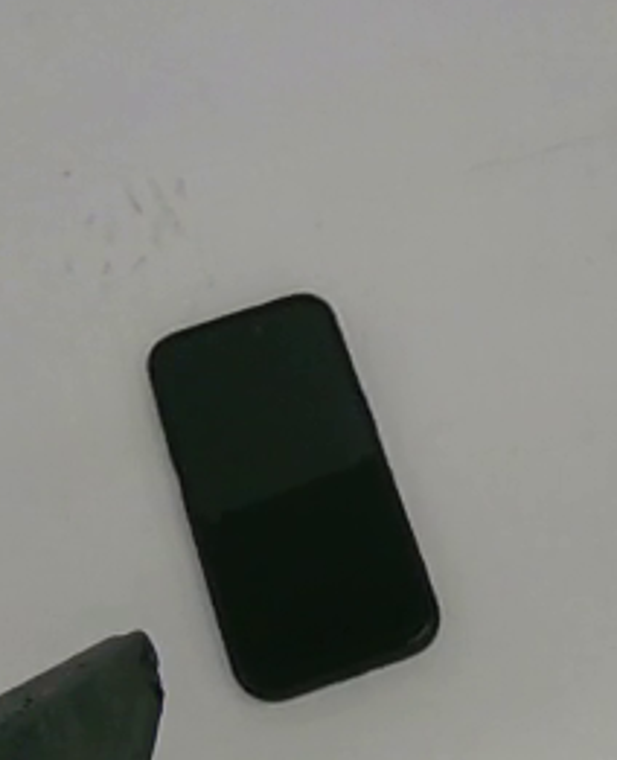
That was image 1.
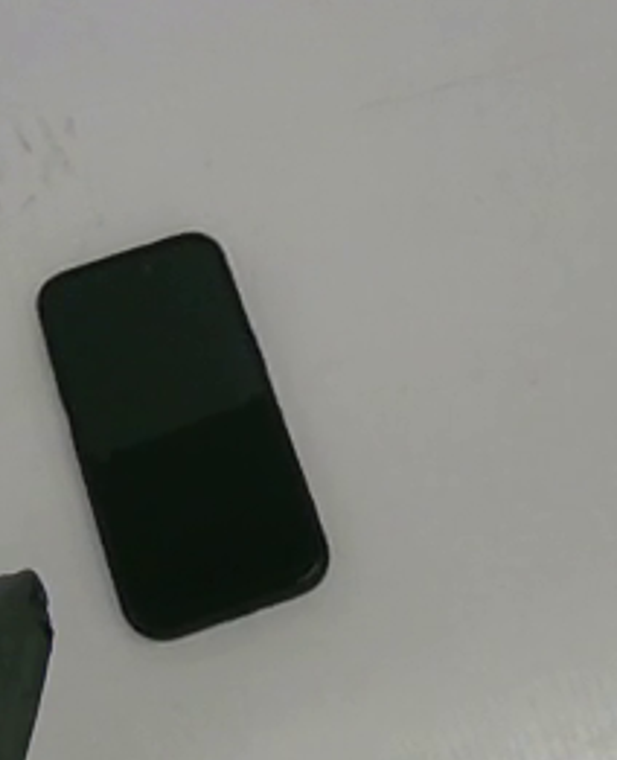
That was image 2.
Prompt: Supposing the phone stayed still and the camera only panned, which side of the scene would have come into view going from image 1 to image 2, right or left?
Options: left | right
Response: right

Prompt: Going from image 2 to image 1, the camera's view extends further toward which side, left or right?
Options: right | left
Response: left

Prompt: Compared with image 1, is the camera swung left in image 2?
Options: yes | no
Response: no

